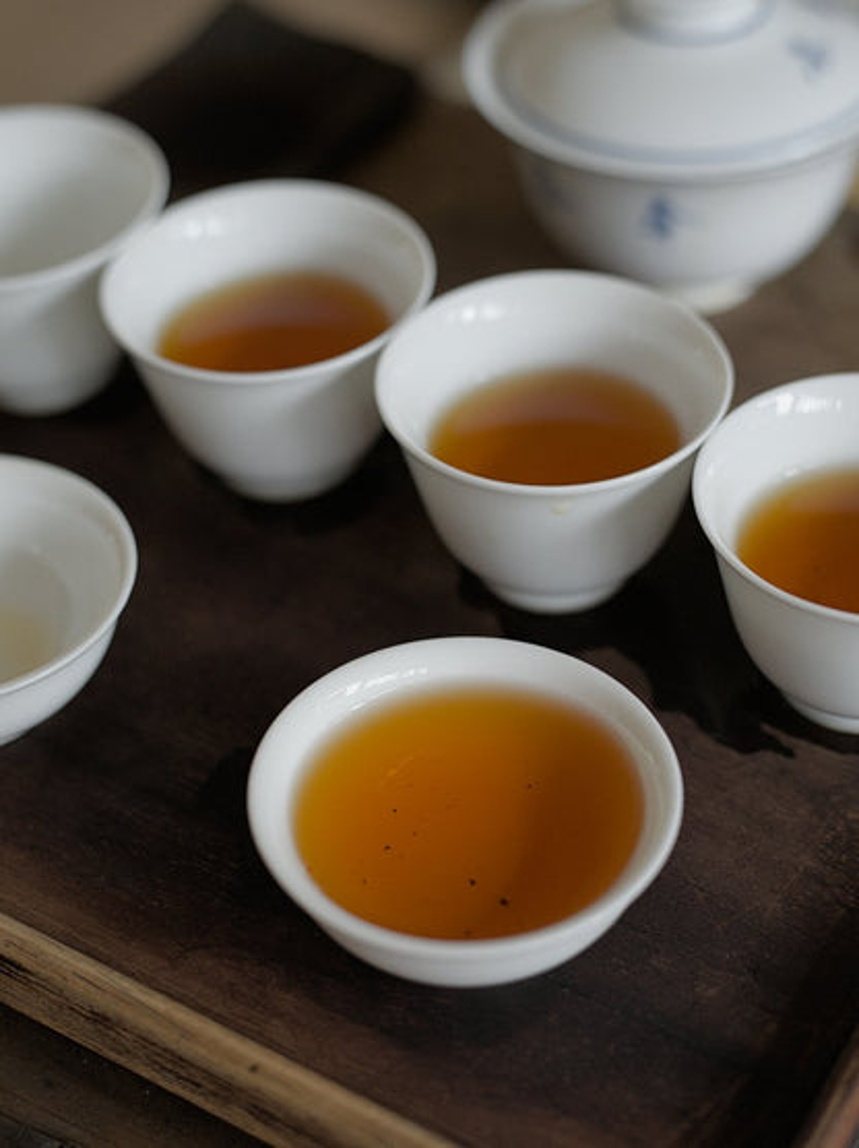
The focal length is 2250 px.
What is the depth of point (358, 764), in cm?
38.0
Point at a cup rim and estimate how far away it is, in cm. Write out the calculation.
Pixel: (416, 942)
Endpoints: (246, 810), (680, 802)
Span in pixels = √((680 − 246)² + (810 − 802)²) = 434 px
True span ≈ 6.7 cm
Depth = focal length × true span ÷ span in pixels = 2250 × 6.7 ÷ 434 = 34.7 cm
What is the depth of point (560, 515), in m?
0.400
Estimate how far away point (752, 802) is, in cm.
39.2
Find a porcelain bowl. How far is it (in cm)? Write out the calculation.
Pixel: (430, 676)
Endpoints: (248, 791), (678, 804)
Span in pixels = √((678 − 248)² + (804 − 791)²) = 430 px
True span ≈ 7.1 cm
Depth = focal length × true span ÷ span in pixels = 2250 × 7.1 ÷ 430 = 37.2 cm
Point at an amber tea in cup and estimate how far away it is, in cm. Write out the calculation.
Pixel: (469, 814)
Endpoints: (296, 826), (643, 802)
Span in pixels = √((643 − 296)² + (826 − 802)²) = 348 px
True span ≈ 5.8 cm
Depth = focal length × true span ÷ span in pixels = 2250 × 5.8 ÷ 348 = 37.5 cm
